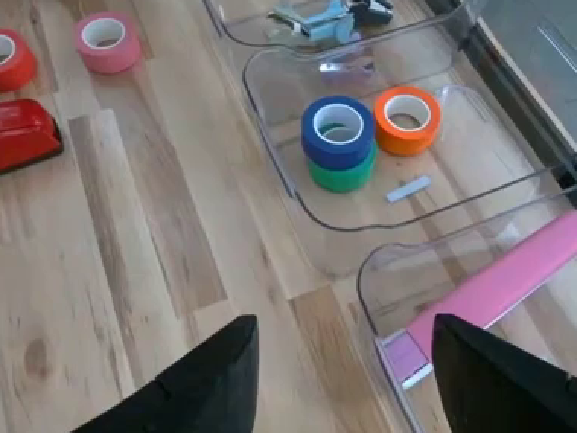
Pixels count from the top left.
In this shot, which object is farther from the gripper's fingertips, the pink stapler at (490, 293) or the blue roll at (335, 116)?
Answer: The blue roll.
In the image, does the green roll at (338, 180) appear up or down from the pink stapler at (490, 293)?
Answer: Up.
Quick one: in the image, is the green roll at (338, 180) right of the pink stapler at (490, 293) or left of it?
Answer: Left.
